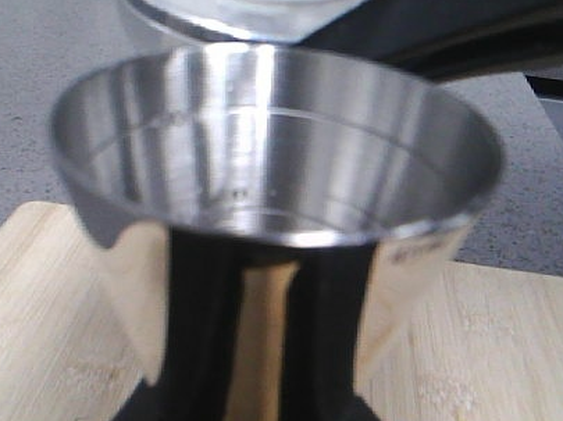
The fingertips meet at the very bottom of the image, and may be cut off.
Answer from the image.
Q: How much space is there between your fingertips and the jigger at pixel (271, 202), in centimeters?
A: 4.0
